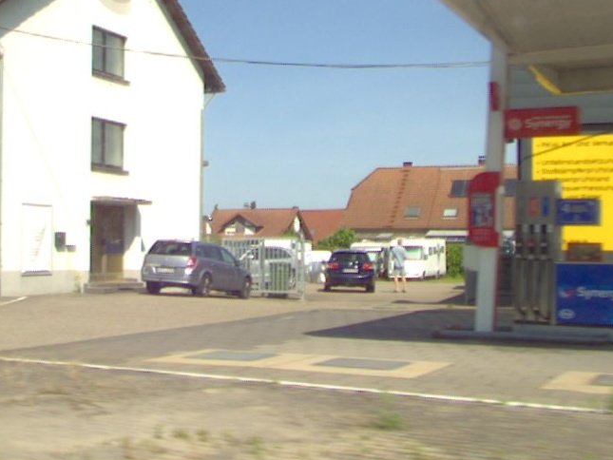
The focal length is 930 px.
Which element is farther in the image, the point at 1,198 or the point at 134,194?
the point at 134,194

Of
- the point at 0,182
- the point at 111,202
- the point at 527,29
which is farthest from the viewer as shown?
the point at 111,202

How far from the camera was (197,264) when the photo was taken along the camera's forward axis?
24.0 metres

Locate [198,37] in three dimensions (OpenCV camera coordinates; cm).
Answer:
(-350, -588, 2950)

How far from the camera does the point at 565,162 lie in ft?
71.1

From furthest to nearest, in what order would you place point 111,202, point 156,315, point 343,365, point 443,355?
point 111,202 → point 156,315 → point 443,355 → point 343,365

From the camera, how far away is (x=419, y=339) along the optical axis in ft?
45.6

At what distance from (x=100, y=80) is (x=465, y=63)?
1020 centimetres

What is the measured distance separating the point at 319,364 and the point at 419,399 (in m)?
2.95

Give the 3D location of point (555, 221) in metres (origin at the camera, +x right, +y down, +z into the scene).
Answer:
(3.39, -0.11, 13.80)

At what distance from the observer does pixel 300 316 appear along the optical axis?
18478 mm

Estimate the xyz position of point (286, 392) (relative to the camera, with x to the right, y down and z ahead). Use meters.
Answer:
(-0.18, 1.24, 7.49)

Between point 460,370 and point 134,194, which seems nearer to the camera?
point 460,370

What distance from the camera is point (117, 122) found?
26.2 metres

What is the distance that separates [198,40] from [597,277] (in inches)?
737

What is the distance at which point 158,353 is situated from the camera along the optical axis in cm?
1131

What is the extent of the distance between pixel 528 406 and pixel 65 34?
19431mm

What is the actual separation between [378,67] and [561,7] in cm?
831

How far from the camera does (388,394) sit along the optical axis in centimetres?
736

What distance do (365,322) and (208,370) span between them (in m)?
7.78

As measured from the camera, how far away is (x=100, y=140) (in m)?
25.6

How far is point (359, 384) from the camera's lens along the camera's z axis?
8.86 m

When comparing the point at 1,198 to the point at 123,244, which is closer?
the point at 1,198
